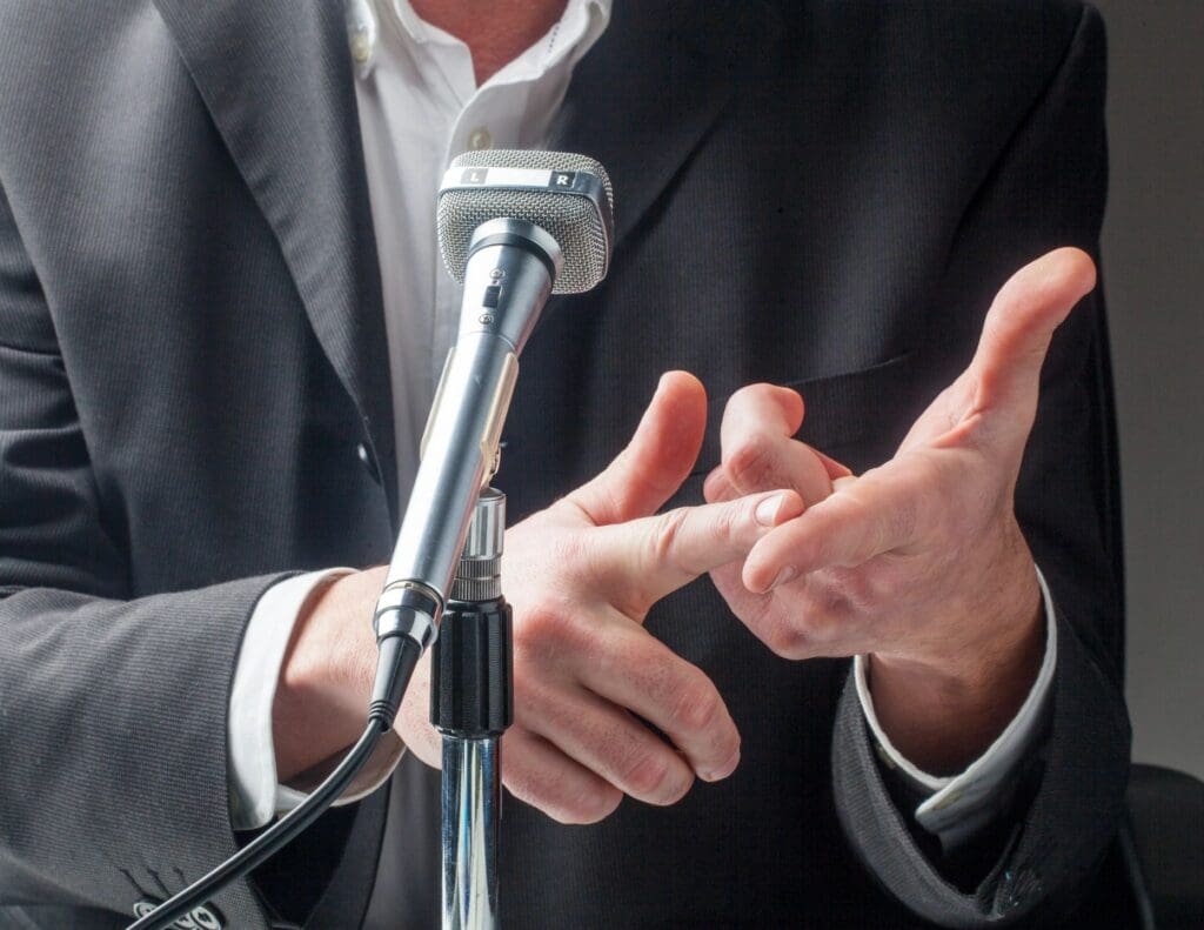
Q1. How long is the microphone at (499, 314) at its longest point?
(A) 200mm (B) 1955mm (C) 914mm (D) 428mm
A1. A

